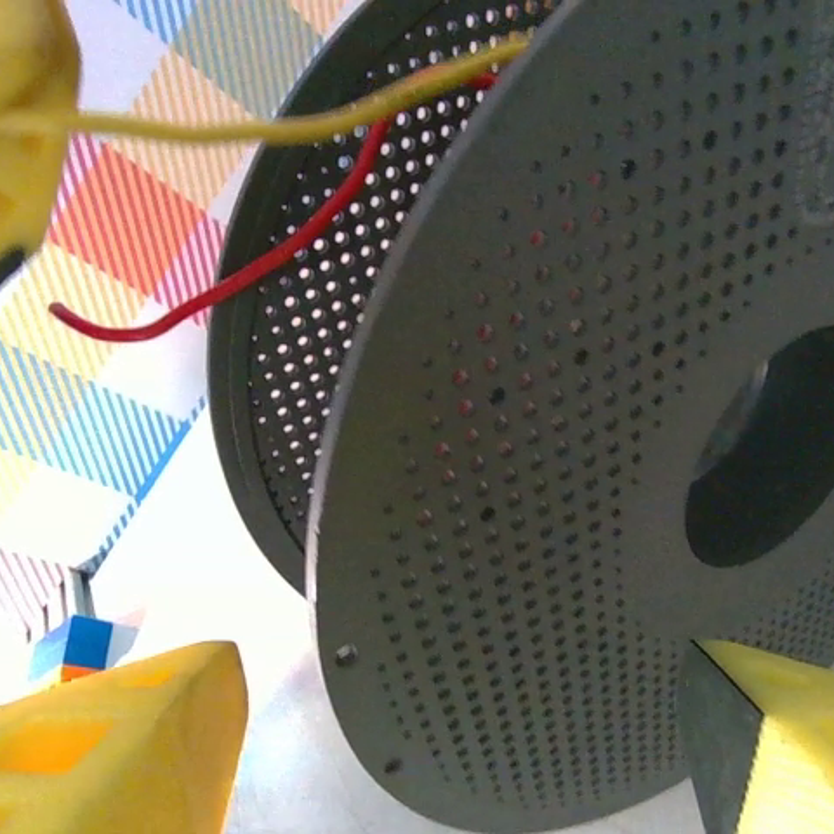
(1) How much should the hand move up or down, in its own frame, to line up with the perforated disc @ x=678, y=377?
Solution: up 2.8 centimeters
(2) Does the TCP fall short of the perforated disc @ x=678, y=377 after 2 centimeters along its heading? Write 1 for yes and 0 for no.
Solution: 1
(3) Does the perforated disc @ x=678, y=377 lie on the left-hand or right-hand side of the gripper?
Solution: right
